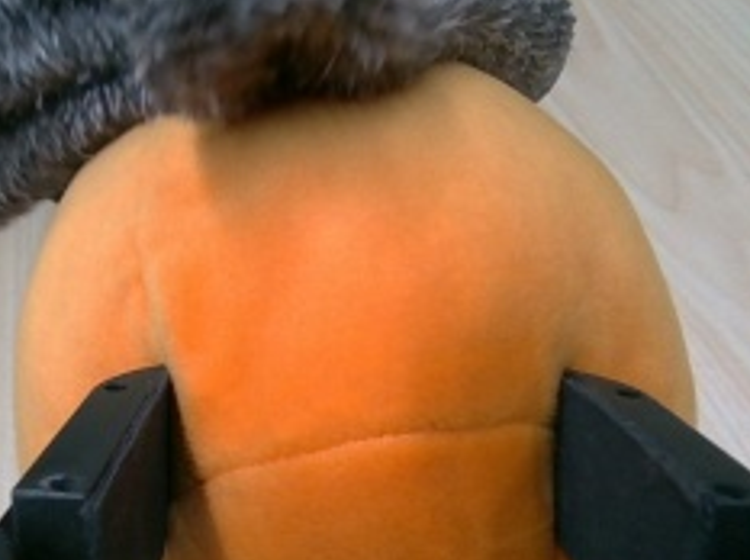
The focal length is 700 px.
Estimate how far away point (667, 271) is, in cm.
20.5
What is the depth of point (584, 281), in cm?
9.0
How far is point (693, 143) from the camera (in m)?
0.233
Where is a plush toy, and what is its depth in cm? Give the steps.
Location: (346, 239)
Edge pixels: (20, 365), (687, 365)
Apparent size = 687 − 20 = 667 px
True size ≈ 9.4 cm
Depth = focal length × true size / apparent size = 700 × 9.4 / 667 = 9.9 cm
